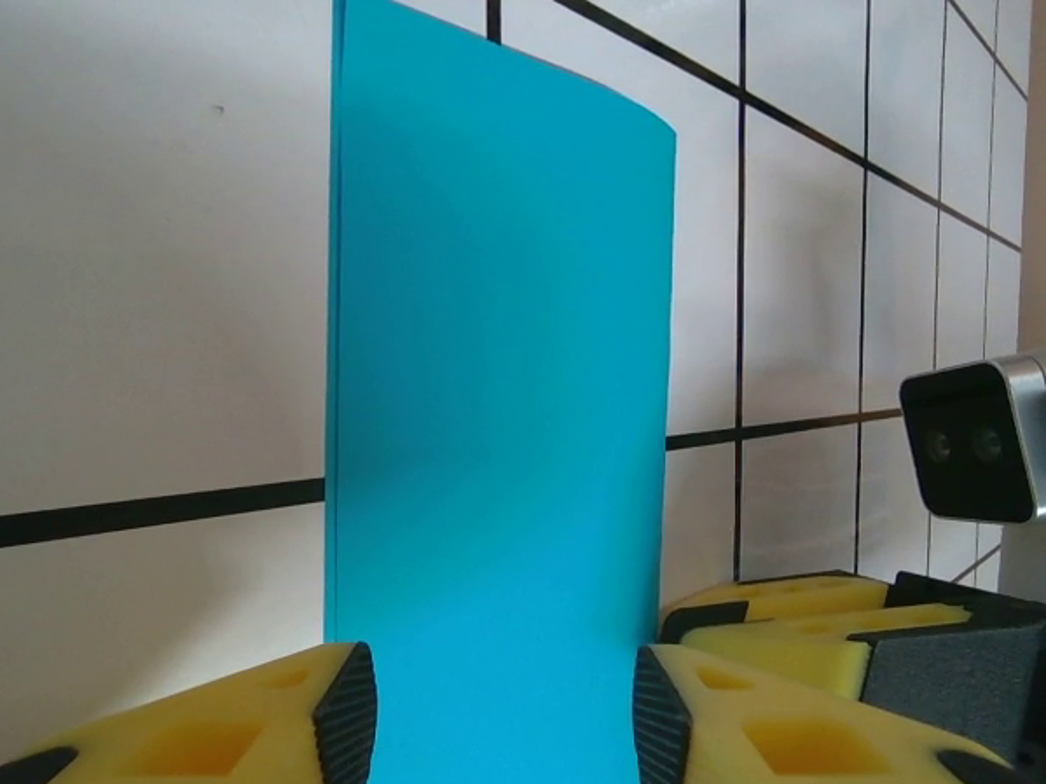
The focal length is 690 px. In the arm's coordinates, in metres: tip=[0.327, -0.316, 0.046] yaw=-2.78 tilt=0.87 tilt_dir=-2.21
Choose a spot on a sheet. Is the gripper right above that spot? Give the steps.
Sheet: pixel (498, 385)
Where the gripper would land: (355, 616)
Offset right in the picture ≈ 0.033 m
Offset up in the picture ≈ 0.040 m
Picture right, in the arm's axes = (cos(yaw), sin(yaw)) = (cos(-2.78), sin(-2.78)) = (-0.935, -0.354)
Picture up, in the arm's axes = (-sin(yaw), cos(yaw)) = (0.354, -0.935)
Move = offset right × picture right + offset up × picture up = 0.033 × (-0.935, -0.354) + 0.040 × (0.354, -0.935) = (-0.017, -0.049) m
Goal = tip + move = (0.327, -0.316) + (-0.017, -0.049) = (0.310, -0.365) m
Length of the move = √((-0.017)² + (-0.049)²) = 0.052 m
Lined up (within 0.02 m)? 0.052 ≥ 0.02, so no
